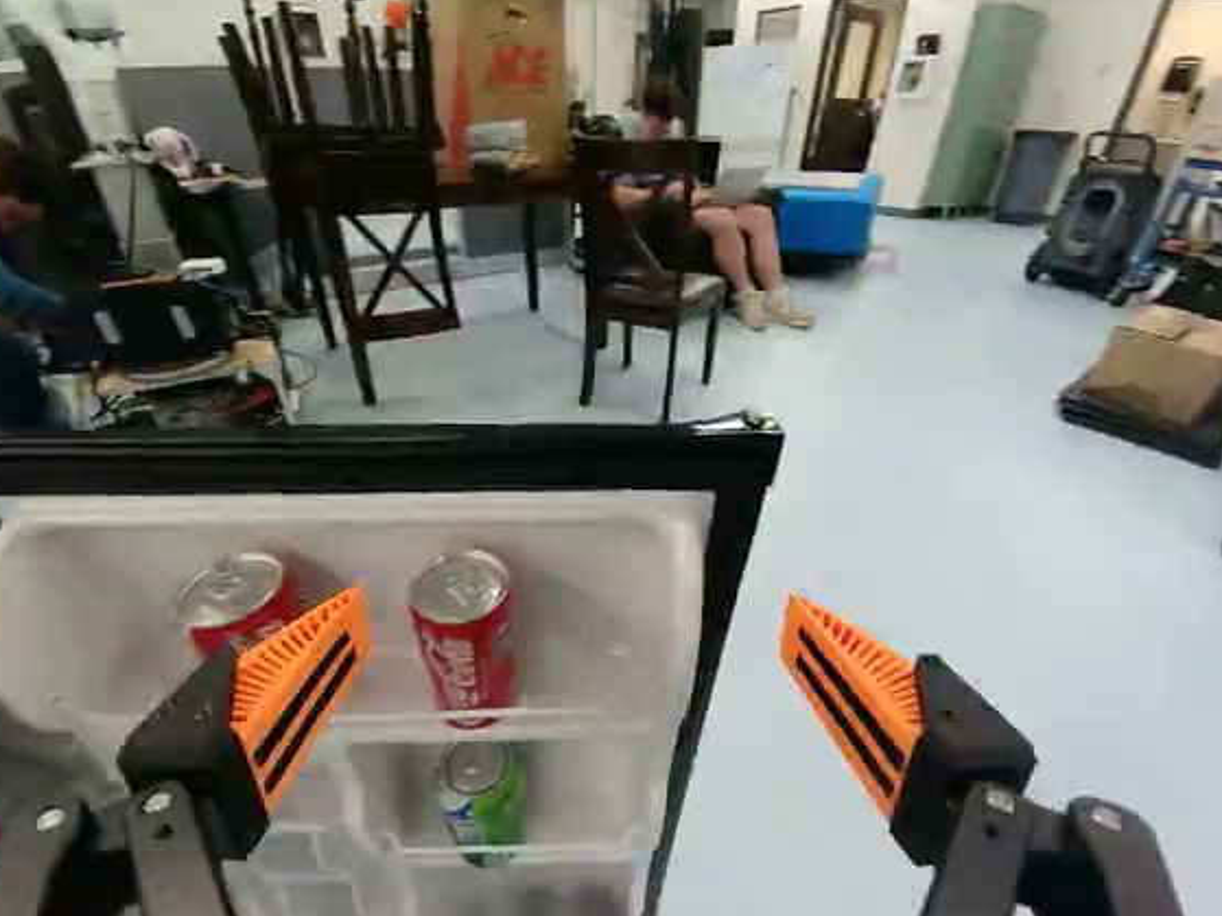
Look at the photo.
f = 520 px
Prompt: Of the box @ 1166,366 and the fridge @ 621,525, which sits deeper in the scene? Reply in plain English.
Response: Of the pair the box @ 1166,366 and the fridge @ 621,525, the one farther out is the box.

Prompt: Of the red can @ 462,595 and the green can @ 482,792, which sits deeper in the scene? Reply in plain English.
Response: Of the pair the red can @ 462,595 and the green can @ 482,792, the one farther out is the green can.

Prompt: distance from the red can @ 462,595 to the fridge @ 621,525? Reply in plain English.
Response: The red can @ 462,595 and the fridge @ 621,525 sit about 3.6 inches from each other.

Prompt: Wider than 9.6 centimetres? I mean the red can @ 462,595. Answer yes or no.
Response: No

